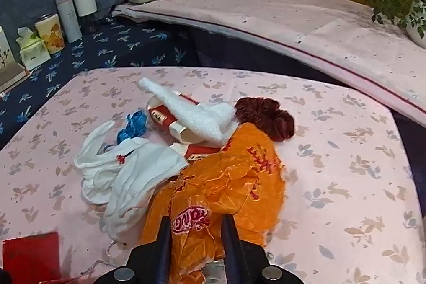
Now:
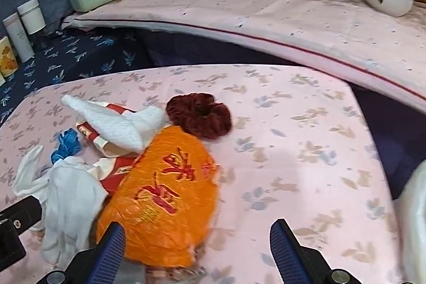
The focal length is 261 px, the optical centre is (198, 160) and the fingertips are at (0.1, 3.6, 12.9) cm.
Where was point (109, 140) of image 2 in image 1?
[188, 127]
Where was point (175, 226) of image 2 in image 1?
[257, 211]
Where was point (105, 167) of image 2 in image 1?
[179, 152]
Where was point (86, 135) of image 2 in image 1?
[160, 119]
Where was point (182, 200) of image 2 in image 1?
[263, 190]
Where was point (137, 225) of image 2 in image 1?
[225, 206]
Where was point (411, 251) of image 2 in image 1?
out of view
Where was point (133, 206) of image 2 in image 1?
[221, 188]
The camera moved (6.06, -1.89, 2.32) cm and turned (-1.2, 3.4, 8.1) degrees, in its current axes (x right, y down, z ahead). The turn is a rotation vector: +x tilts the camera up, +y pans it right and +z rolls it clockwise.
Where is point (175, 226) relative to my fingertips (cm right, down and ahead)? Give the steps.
Same point in image 1: (257, 211)
Lens distortion: small
Corrected for the turn = (257, 211) rotated by (1.2, -3.4, -8.1) degrees = (247, 197)
Shift in x = 247 − 175 = 72 px
Pixels from centre = 247 − 198 = 49 px
Depth = (focal length × move right − pixels from centre × move ahead) / shift = (261 × 6.06 − 49 × 2.32) / 72 = (1581.66 − 113.68) / 72 = 1467.98 / 72 = 20.4 cm
Right of the camera = (x − centre x) × depth / focal length = (175 − 198) × 20.4 / 261 = -1.8 cm
Down from the camera = (y − centre y) × depth / focal length = (226 − 160) × 20.4 / 261 = 5.2 cm
Offset = (right, down, depth) − fingertips = (-1.8, 5.2, 20.4) − (0.1, 3.6, 12.9) = (-1.9, 1.6, 7.5) cm
If I closed now, would that point be between the fingertips? no
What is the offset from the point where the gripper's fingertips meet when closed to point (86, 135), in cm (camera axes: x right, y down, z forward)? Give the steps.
Same point in image 1: (160, 119)
Lens distortion: too large to triangulate
Estimated depth ≈ 28.7 cm
Right of the camera ≈ -13.2 cm
Down from the camera ≈ -3.0 cm
Offset = (right, down, depth) − fingertips = (-13.2, -3.0, 28.7) − (0.1, 3.6, 12.9) = (-13.3, -6.6, 15.8) cm
If I closed now, would that point be between the fingertips? no
